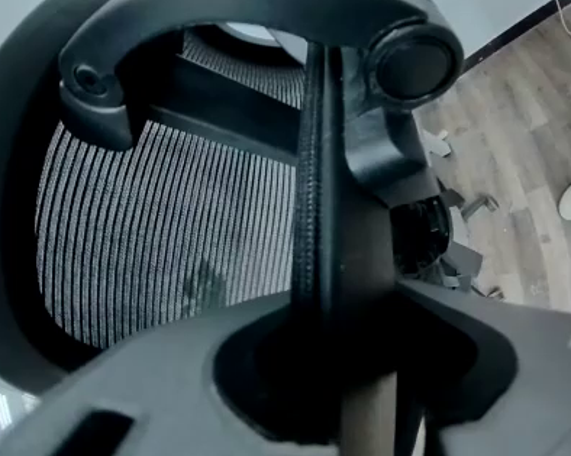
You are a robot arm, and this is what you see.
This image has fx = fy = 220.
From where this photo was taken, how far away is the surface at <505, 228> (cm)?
62.3 centimeters

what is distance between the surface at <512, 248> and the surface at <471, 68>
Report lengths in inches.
37.9 inches

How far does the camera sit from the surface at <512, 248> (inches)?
23.4 inches

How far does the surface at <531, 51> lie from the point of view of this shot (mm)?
355 millimeters

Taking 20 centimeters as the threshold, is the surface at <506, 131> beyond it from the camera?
yes

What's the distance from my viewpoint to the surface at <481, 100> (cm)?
65.3 centimeters

